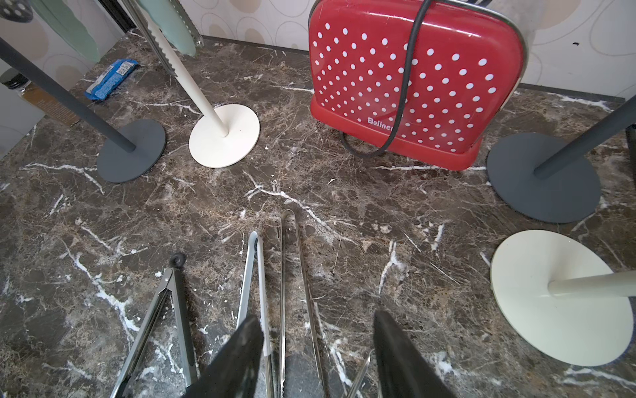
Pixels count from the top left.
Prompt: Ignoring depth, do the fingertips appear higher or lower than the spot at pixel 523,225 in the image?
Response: lower

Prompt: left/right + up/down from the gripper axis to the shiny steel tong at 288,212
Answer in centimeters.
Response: left 4.7 cm, down 8.7 cm

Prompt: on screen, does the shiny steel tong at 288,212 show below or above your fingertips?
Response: above

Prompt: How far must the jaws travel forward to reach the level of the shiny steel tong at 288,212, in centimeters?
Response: approximately 24.1 cm

